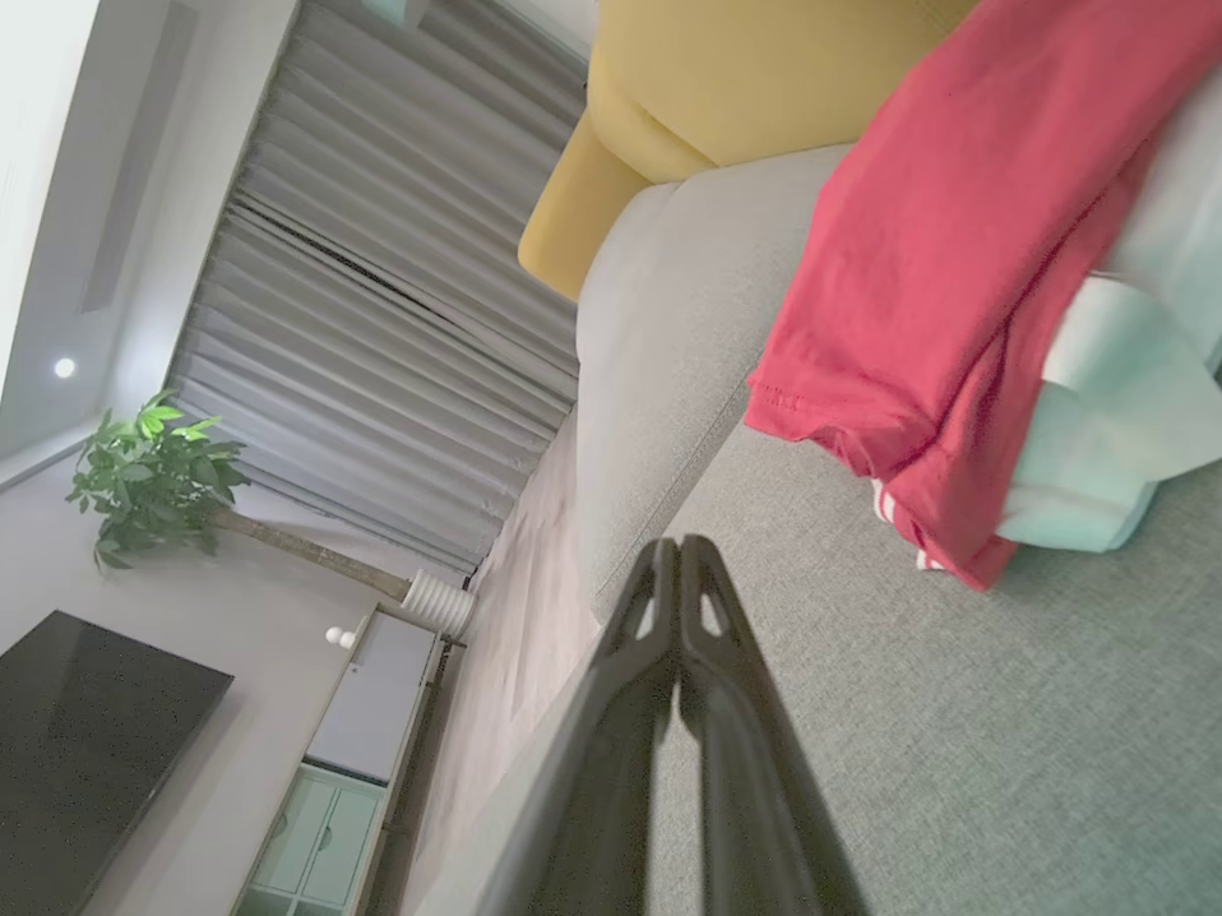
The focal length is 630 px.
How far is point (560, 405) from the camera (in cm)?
378.0
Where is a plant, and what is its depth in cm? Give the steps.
Location: (154, 477)
Edges: (95, 512), (242, 447)
Apparent size = √((242 − 95)² + (512 − 447)²) = 161 px
Actual size ≈ 73.0 cm
Distance from the camera = focal length × actual size ÷ apparent size = 630 × 73.0 ÷ 161 = 285.7 cm
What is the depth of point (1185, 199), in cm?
14.1
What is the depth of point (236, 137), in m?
3.007
